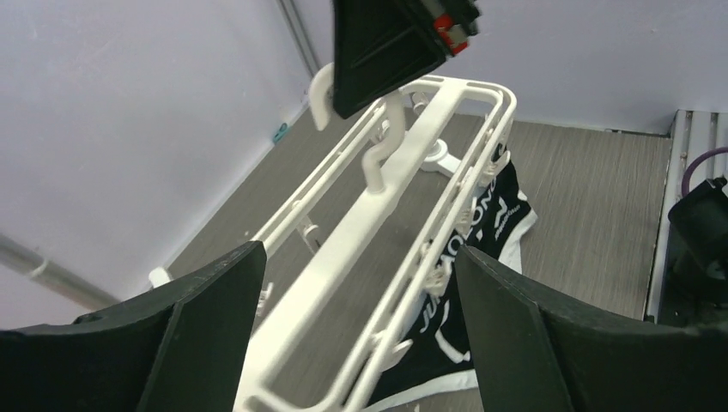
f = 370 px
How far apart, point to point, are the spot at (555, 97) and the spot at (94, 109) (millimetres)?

The distance of the spot at (555, 97) from the spot at (94, 109) is about 756 mm.

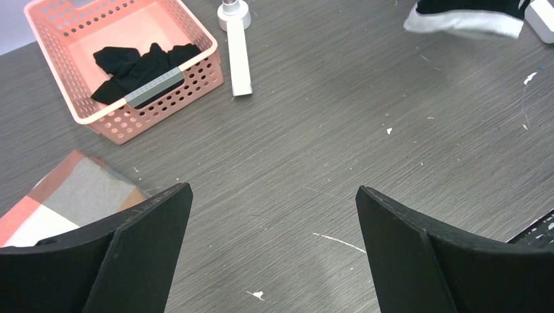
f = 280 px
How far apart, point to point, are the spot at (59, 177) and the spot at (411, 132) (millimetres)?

The distance of the spot at (59, 177) from the spot at (411, 132) is about 487 mm.

